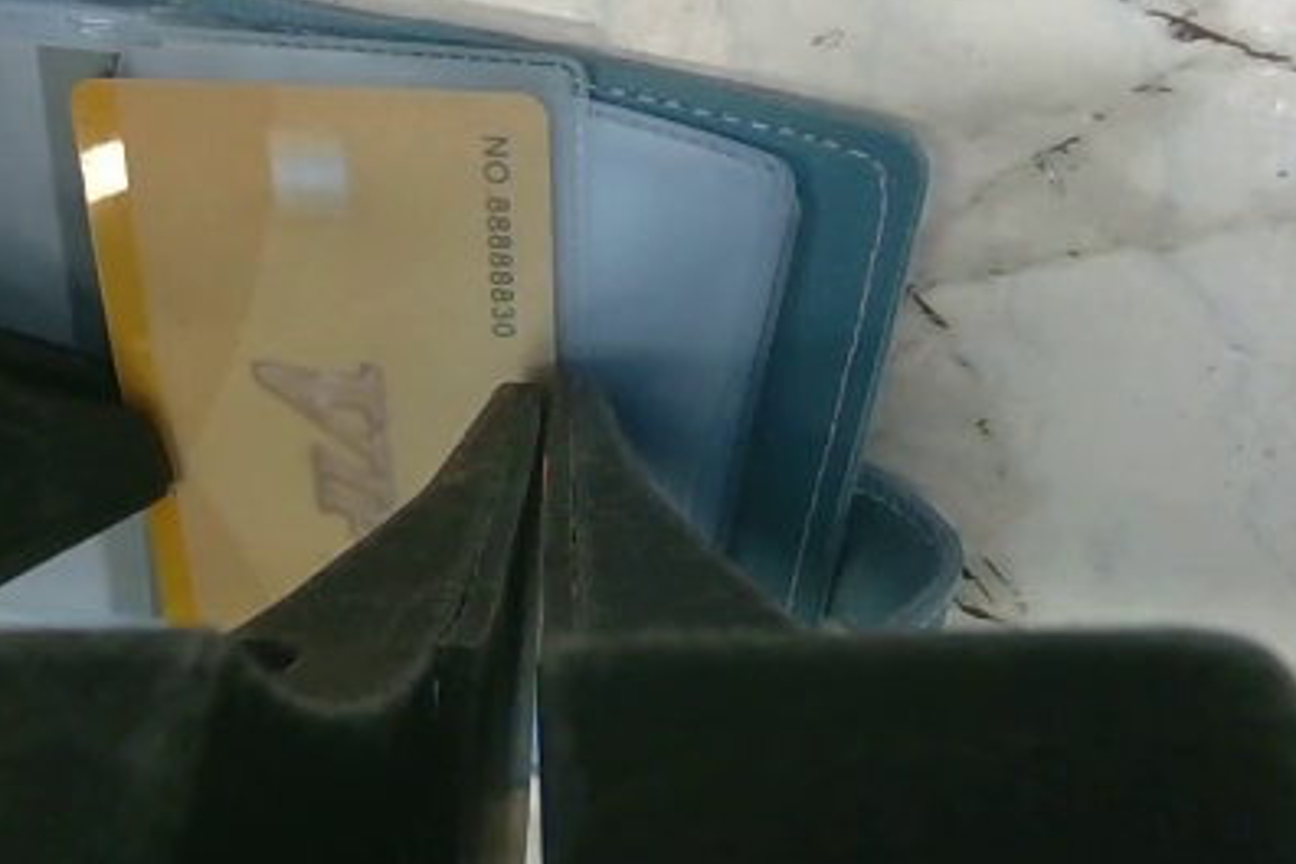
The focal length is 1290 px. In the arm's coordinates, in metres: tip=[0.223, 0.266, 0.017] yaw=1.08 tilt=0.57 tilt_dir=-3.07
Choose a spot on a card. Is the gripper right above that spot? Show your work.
Card: at (322, 260)
Spot straight below the gripper: (573, 383)
Error right in the picture ≈ -0.025 m
Error up in the picture ≈ 0.017 m
Picture right, in the arm's axes = (cos(yaw), sin(yaw)) = (cos(1.08), sin(1.08)) = (0.471, 0.882)
Picture up, in the arm's axes = (-sin(yaw), cos(yaw)) = (-0.882, 0.471)
Move = error right * picture right + error up * picture up = -0.025 * (0.471, 0.882) + 0.017 * (-0.882, 0.471) = (-0.027, -0.014) m
Goal = tip + move = (0.223, 0.266) + (-0.027, -0.014) = (0.196, 0.252) m
Distance to move = sqrt((-0.027)^2 + (-0.014)^2) = 0.030 m
Lined up (within 0.02 m)? 0.030 >= 0.02, so no
